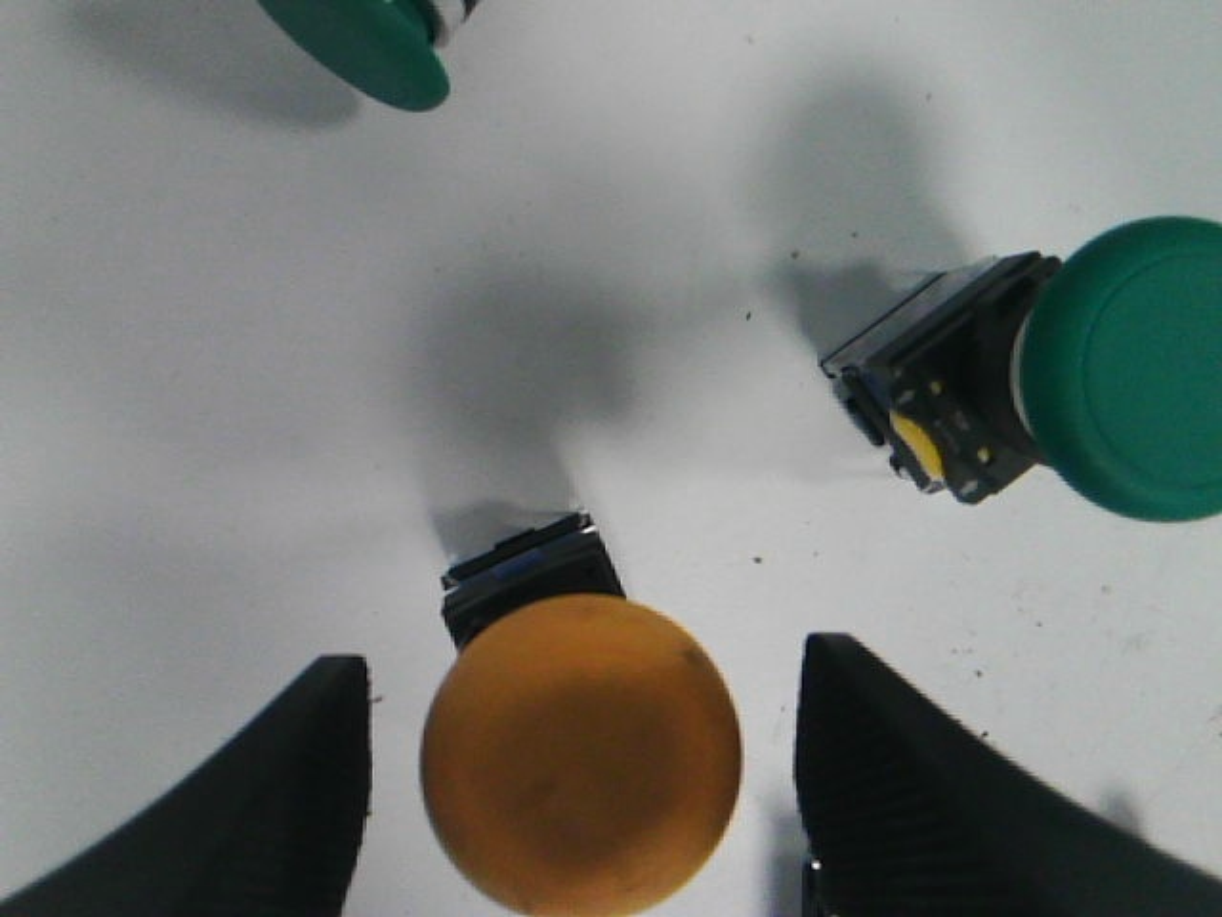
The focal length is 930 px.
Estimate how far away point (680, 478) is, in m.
0.190
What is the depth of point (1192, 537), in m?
0.202
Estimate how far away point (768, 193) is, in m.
0.188
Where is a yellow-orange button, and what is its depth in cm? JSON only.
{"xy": [579, 753], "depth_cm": 10.9}
